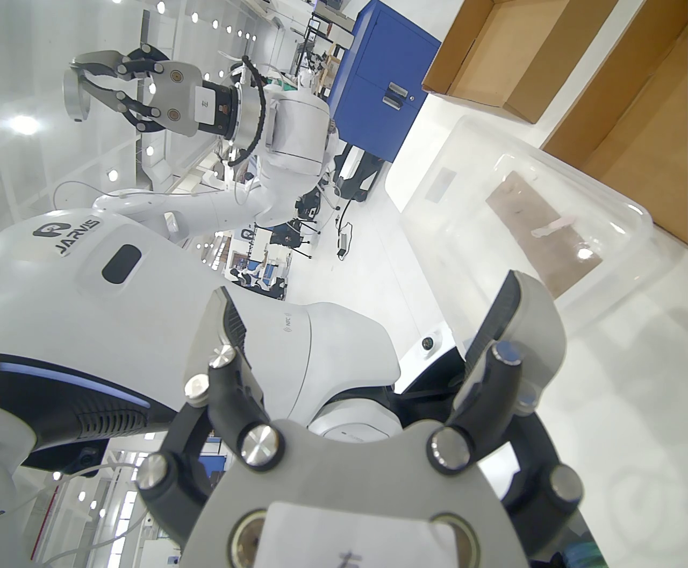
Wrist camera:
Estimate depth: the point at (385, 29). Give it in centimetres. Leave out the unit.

119.1

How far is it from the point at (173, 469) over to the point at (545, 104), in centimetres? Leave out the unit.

51.5

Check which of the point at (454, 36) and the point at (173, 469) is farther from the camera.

point at (454, 36)

